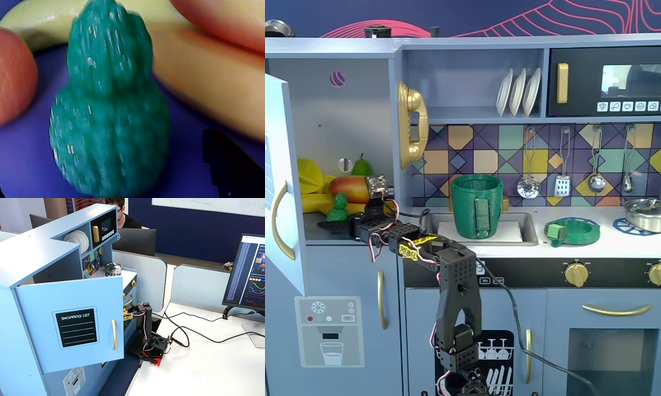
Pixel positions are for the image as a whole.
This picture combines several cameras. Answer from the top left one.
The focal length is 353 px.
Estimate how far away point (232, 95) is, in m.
0.135
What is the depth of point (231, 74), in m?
0.137
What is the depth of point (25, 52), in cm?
17.3
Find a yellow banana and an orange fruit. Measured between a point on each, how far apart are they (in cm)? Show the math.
Yellow banana: at (229, 91), depth: about 13.6 cm
Orange fruit: at (7, 75), depth: about 16.2 cm
Gap in the image plane: about 10.0 cm
Depth gap = 16.2 - 13.6 = 2.6 cm
Straight-line distance = sqrt(gap in the image plane^2 + depth gap^2) = sqrt(10.0^2 + 2.6^2) = 10.3 cm
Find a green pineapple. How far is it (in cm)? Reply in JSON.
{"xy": [108, 111], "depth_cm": 10.4}
